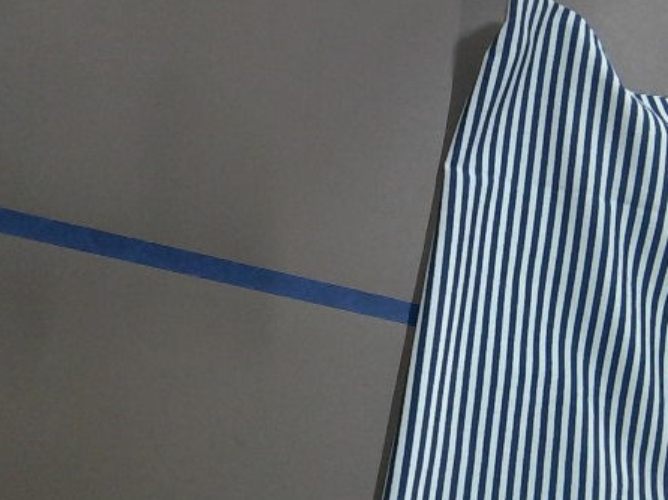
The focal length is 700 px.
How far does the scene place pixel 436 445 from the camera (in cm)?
29.1

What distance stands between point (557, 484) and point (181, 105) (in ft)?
0.756

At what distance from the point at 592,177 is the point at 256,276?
16.3cm

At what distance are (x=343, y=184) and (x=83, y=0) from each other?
0.139 m

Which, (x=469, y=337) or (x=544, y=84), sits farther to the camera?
(x=544, y=84)

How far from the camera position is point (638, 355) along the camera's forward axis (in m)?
0.313

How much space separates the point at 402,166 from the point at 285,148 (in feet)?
0.176

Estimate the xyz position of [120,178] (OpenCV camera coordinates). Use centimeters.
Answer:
(-8.9, -3.0, 29.4)

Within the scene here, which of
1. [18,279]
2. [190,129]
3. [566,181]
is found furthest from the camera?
[566,181]

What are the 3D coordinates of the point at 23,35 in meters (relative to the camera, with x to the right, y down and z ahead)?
(-0.132, -0.091, 0.300)

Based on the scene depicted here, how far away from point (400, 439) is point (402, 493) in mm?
21

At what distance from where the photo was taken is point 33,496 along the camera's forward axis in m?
0.262

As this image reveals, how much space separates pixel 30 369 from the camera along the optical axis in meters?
0.272

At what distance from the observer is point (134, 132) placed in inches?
11.78

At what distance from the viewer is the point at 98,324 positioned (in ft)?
0.917

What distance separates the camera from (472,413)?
0.979ft

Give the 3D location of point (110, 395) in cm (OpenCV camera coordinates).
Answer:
(-8.8, 5.7, 27.5)

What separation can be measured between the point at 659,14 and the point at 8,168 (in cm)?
32.5

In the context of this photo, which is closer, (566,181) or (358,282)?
(358,282)

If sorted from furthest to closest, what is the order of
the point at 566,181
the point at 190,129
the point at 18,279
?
the point at 566,181
the point at 190,129
the point at 18,279

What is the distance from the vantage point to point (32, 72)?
29.7 cm

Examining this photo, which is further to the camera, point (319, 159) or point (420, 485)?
point (319, 159)

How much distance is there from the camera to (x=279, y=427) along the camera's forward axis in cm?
28.3
